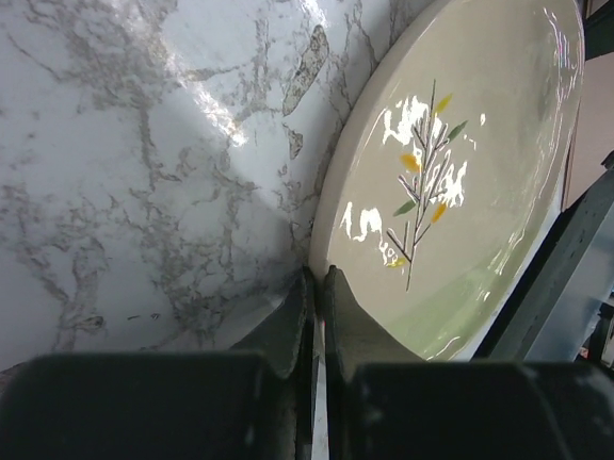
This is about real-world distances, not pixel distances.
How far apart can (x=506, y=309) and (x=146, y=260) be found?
346 millimetres

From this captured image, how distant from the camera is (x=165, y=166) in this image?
0.339ft

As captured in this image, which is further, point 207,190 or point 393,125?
point 393,125

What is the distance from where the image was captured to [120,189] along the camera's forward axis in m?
0.098

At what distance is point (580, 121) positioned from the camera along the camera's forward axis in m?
0.301

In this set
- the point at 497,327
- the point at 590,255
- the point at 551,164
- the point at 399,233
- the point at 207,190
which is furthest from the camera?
the point at 590,255

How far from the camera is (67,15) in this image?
8.0 cm

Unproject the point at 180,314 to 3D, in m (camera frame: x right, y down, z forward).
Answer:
(-0.037, 0.025, 0.123)

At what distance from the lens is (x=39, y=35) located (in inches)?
3.07

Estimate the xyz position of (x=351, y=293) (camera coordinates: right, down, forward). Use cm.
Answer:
(1.2, 1.7, 11.5)

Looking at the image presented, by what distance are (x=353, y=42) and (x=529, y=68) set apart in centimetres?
11.7

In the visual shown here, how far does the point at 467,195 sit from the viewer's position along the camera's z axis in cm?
20.1

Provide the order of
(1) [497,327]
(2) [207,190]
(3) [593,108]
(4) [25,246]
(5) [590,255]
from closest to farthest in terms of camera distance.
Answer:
(4) [25,246] < (2) [207,190] < (3) [593,108] < (1) [497,327] < (5) [590,255]

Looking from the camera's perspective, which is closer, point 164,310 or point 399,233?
point 164,310

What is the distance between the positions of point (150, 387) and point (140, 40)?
8.0 cm

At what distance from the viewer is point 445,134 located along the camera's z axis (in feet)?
0.555

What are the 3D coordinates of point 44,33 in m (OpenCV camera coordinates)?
(-0.049, -0.036, 0.078)

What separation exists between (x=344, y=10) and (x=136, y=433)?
123mm

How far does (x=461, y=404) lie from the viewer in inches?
1.22

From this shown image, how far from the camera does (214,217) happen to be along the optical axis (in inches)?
4.66

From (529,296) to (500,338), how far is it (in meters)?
0.054

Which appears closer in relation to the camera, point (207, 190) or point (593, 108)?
point (207, 190)
